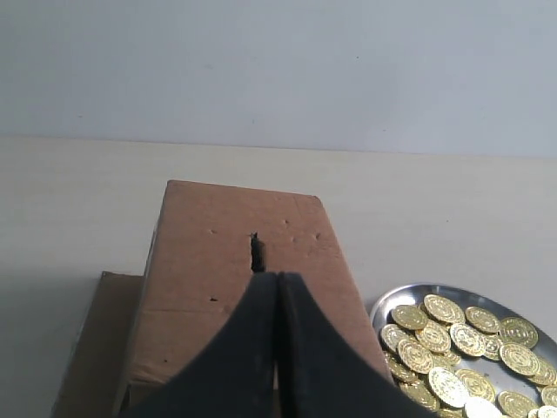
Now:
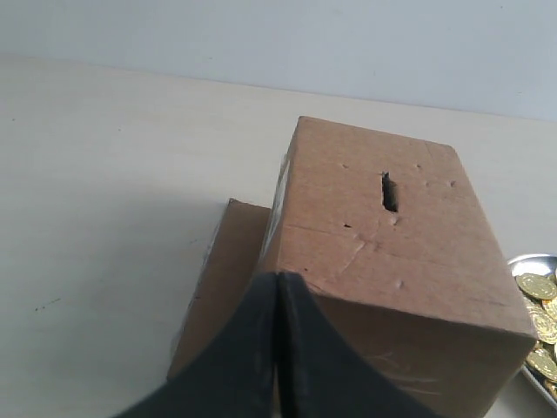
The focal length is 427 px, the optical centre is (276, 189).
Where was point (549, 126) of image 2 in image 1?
[411, 159]
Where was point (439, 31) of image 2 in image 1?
[305, 82]
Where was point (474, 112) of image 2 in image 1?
[347, 152]
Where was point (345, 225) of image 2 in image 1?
[212, 298]
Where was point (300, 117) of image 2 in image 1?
[169, 182]
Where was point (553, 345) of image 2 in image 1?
[427, 374]
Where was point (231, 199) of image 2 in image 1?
[104, 273]
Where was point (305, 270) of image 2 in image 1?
[165, 361]
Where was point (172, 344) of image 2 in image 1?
out of view
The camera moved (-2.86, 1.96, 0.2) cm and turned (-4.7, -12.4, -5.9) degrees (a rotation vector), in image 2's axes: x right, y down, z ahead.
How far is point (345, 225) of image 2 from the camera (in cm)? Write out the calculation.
Same point in image 1: (212, 298)
Lens distortion: small
Corrected for the turn = (212, 298) rotated by (4.7, 12.4, 5.9) degrees = (296, 258)
Shift in x = 296 − 345 = -49 px
Pixels from centre = 296 − 276 = 20 px
Depth = (focal length × move right − pixels from centre × move ahead) ÷ shift = (427 × (-2.86) − 20 × 0.2) ÷ (-49) = (-1221.22 − 4) ÷ (-49) = -1225.22 ÷ (-49) = 25.0 cm
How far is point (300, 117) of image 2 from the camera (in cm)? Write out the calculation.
Same point in image 1: (169, 182)
Lens distortion: small
Corrected for the turn = (169, 182) rotated by (4.7, 12.4, 5.9) degrees = (266, 141)
Shift in x = 266 − 300 = -34 px
Pixels from centre = 266 − 276 = -10 px
Depth = (focal length × move right − pixels from centre × move ahead) ÷ shift = (427 × (-2.86) − (-10) × 0.2) ÷ (-34) = (-1221.22 − (-2)) ÷ (-34) = -1219.22 ÷ (-34) = 35.9 cm
